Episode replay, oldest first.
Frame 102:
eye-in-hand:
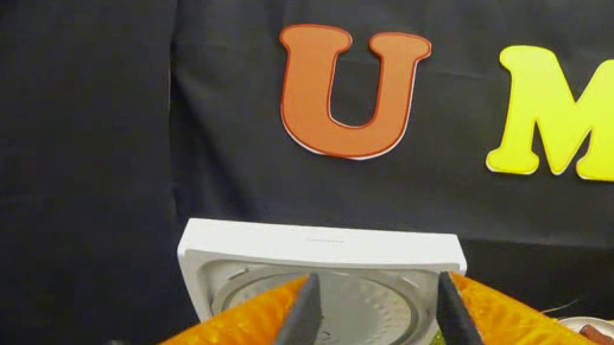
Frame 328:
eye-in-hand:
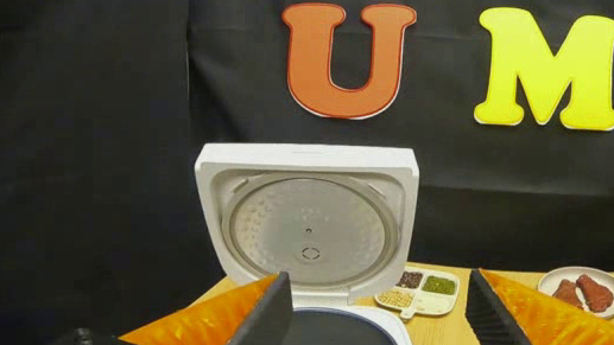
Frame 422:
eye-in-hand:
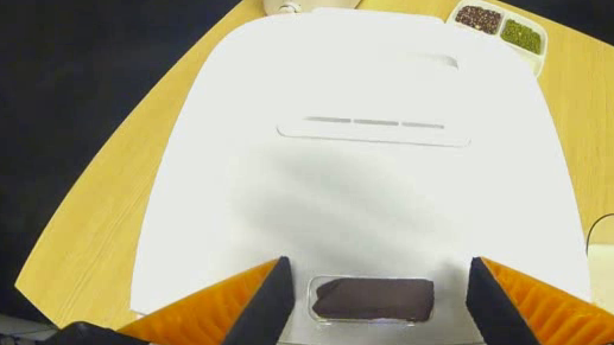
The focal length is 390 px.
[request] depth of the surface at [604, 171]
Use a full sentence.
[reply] The distance between the lens and the surface at [604, 171] is 33.4 cm.
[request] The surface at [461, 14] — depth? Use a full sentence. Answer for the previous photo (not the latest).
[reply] The scene depth at the surface at [461, 14] is 69.2 cm.
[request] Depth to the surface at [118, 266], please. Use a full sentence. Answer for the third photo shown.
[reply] The distance from the camera to the surface at [118, 266] is 34.4 cm.
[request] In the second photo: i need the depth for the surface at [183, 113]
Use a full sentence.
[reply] The distance between the lens and the surface at [183, 113] is 94.0 cm.
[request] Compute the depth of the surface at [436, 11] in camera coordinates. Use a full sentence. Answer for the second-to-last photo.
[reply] In camera coordinates, the surface at [436, 11] has a depth of 71.3 cm.
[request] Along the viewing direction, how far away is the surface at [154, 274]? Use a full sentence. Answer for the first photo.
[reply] The surface at [154, 274] appears at a camera distance of 87.3 cm.
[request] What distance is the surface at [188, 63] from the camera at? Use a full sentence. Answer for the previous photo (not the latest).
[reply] Seen from the camera, the surface at [188, 63] lies at a depth of 92.7 cm.
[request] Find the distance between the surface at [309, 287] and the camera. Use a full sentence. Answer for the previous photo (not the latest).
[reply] In camera coordinates, the surface at [309, 287] has a depth of 48.0 cm.
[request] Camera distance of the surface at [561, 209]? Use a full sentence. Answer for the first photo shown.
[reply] The range from the camera to the surface at [561, 209] is 64.4 cm.
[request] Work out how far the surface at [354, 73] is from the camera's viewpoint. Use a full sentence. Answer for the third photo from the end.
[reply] The estimated depth of the surface at [354, 73] from the camera is 73.9 cm.
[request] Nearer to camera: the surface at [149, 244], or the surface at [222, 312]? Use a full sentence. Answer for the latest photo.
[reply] Checking the surface at [149, 244] against the surface at [222, 312], the one with less depth is the surface at [222, 312].
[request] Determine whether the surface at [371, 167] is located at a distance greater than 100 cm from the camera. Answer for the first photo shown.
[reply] No.
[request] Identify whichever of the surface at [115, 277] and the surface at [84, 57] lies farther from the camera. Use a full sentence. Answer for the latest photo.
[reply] Comparing how far the surface at [115, 277] and the surface at [84, 57] are from the camera, the farther is the surface at [84, 57].
